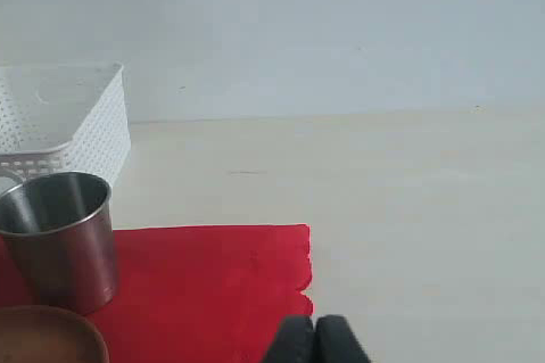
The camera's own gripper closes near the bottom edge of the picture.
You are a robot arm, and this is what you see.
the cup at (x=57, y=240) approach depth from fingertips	0.221 m
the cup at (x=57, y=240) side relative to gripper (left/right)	left
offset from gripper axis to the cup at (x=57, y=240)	0.156 m left; 0.072 m down
